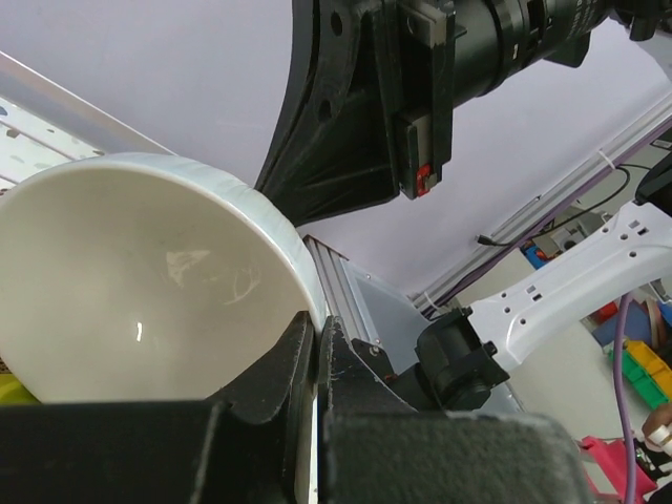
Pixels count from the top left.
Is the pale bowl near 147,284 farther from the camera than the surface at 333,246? no
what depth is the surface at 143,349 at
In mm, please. about 170 millimetres
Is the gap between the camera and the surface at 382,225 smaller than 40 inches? yes
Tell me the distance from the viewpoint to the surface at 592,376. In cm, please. about 213.3 centimetres
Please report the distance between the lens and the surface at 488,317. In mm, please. about 408 millimetres
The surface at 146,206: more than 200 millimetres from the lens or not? no
